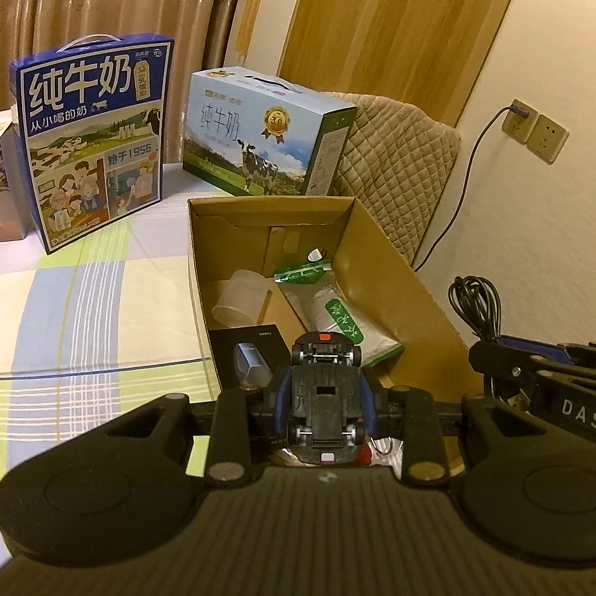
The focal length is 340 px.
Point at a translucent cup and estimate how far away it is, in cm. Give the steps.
Position in the image: (240, 298)
Endpoints: (222, 290), (264, 311)
Apparent size = sqrt((264 - 222)**2 + (311 - 290)**2) = 47 px
Physical size ~ 5.6 cm
Depth = focal length * physical size / apparent size = 340 * 5.6 / 47 = 40.5 cm
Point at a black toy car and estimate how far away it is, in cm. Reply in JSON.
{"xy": [325, 399], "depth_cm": 13.4}
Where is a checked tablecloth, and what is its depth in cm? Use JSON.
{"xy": [85, 321], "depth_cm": 33.6}
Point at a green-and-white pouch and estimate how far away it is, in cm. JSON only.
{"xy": [337, 312], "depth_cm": 38.3}
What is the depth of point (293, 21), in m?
0.488
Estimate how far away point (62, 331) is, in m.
0.315
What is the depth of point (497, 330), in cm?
19.3
